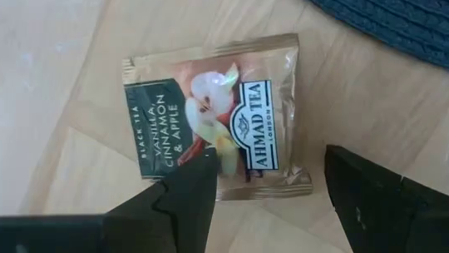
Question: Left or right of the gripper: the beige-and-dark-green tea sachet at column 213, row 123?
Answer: left

